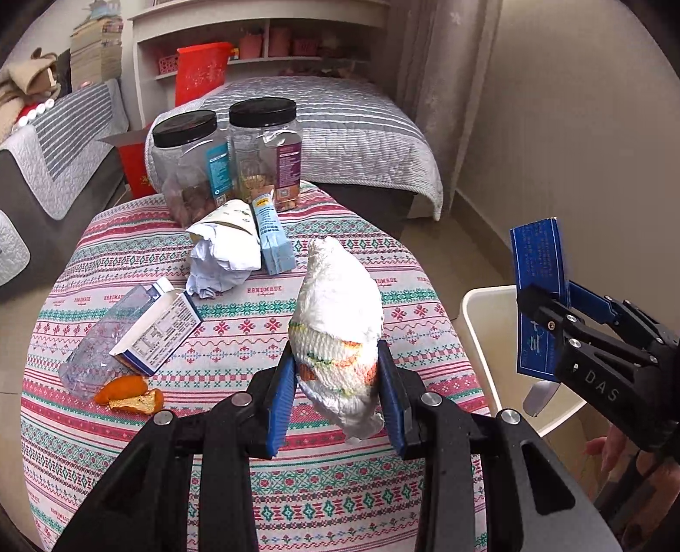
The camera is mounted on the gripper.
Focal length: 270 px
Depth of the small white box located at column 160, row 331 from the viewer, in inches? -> 8.3 in
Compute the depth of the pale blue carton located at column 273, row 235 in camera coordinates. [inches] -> 11.2 in
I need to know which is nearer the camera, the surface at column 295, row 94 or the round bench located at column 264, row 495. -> the round bench located at column 264, row 495
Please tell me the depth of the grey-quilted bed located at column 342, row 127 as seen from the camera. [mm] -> 422 mm
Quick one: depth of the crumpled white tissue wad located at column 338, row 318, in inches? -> 3.9 in
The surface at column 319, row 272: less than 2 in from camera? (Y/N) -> N
